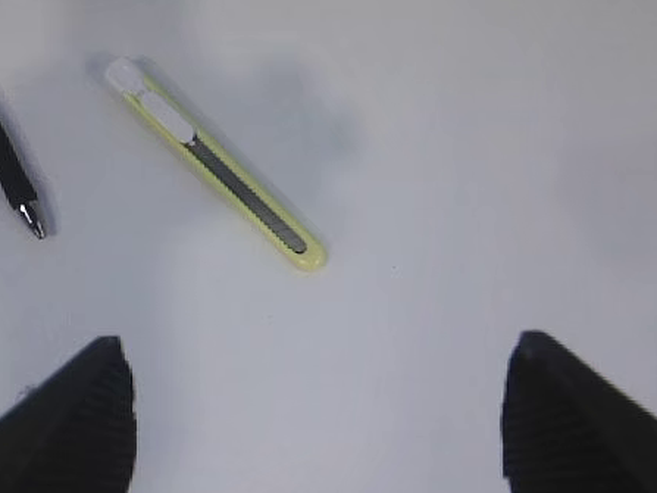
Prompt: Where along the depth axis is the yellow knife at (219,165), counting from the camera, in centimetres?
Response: 32 centimetres

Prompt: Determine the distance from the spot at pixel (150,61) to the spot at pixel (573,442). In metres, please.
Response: 0.28 metres

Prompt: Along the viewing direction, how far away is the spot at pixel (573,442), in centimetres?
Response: 9 centimetres

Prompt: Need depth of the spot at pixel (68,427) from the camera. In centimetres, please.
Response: 9 centimetres

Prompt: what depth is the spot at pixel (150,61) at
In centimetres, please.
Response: 33 centimetres

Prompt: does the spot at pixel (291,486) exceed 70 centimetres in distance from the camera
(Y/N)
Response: N

